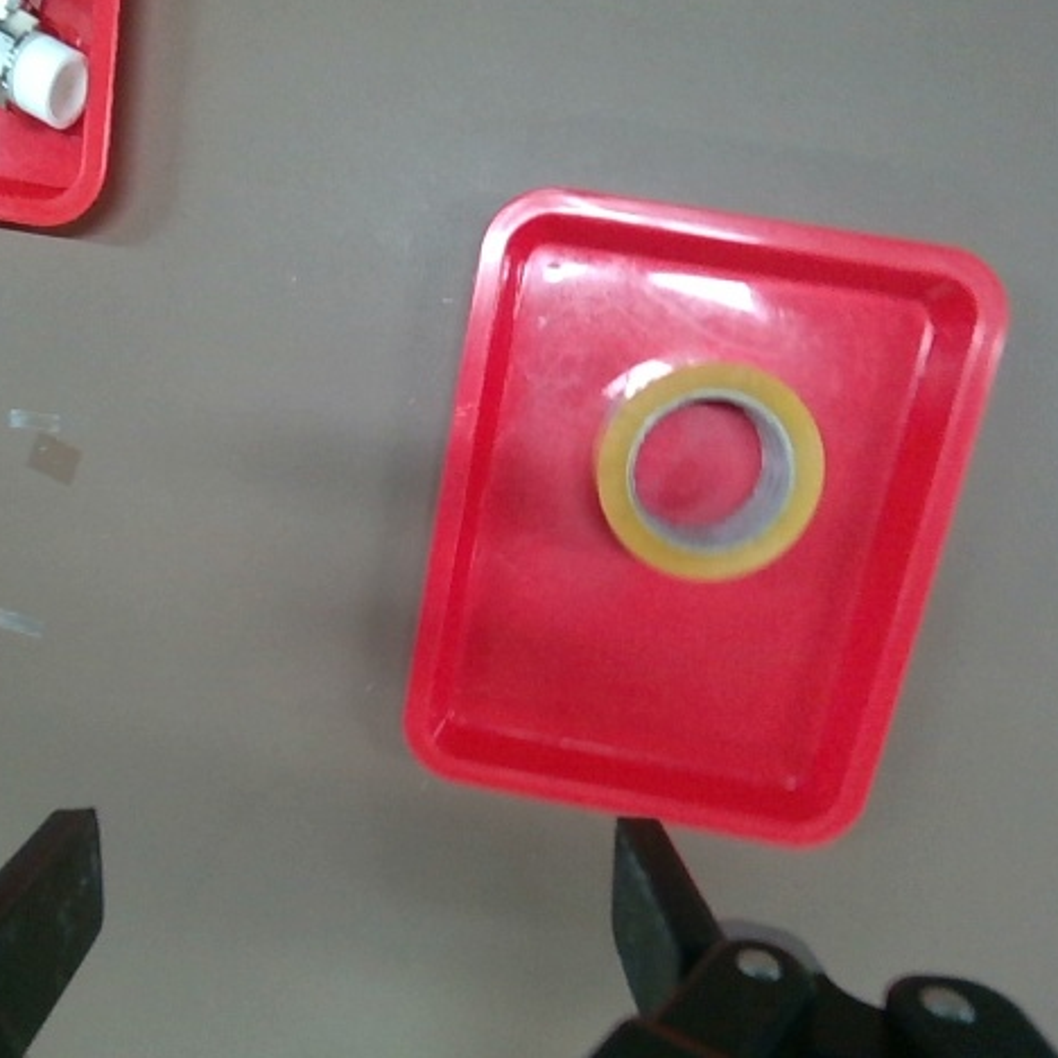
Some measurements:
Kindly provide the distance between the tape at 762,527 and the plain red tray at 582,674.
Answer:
13.6 centimetres
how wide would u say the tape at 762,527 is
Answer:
11.8 centimetres
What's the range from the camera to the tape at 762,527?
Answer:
46.3 centimetres
